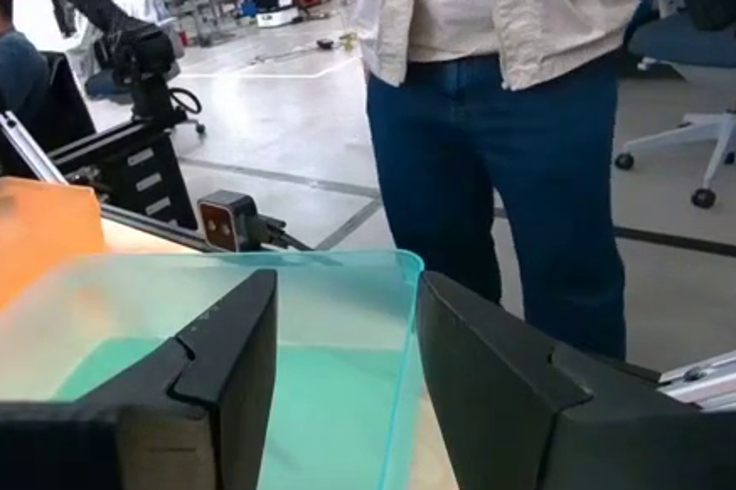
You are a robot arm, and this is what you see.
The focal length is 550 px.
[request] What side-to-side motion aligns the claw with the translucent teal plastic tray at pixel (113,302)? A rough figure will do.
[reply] My estimate is 152 millimeters to the left.
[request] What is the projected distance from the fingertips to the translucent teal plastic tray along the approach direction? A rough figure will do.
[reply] Roughly 252 millimeters ahead of the tips.
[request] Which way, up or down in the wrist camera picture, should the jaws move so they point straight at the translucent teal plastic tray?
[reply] It's down.
